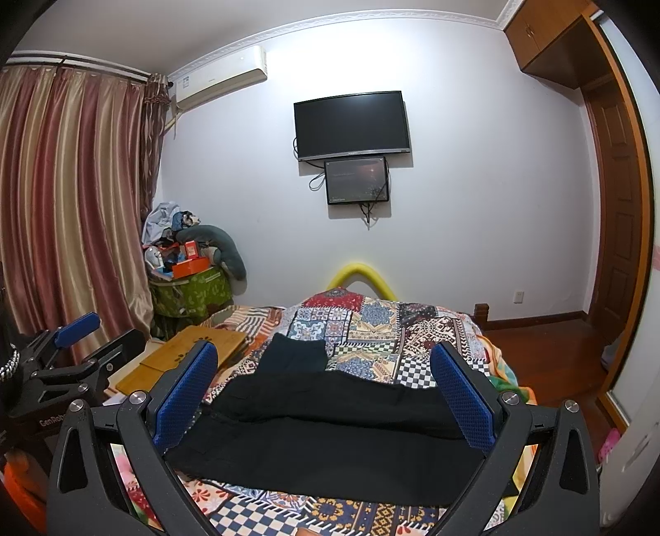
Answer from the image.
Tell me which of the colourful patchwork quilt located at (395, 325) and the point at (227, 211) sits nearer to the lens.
the colourful patchwork quilt located at (395, 325)
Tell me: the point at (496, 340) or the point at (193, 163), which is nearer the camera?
the point at (496, 340)
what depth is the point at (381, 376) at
approx. 577 mm
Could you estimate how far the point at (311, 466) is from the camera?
approx. 318 mm
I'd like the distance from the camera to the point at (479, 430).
approx. 64 mm
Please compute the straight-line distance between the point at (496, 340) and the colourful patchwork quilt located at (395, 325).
approx. 1244 mm
